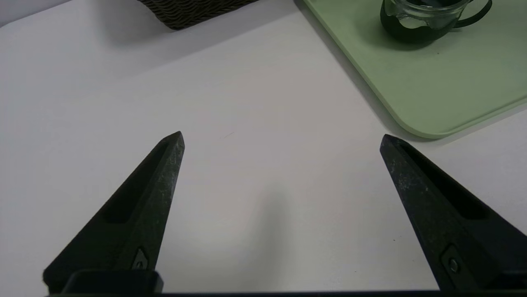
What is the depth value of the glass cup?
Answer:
About 25.0 cm
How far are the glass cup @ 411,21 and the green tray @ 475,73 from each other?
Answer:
About 8.1 cm
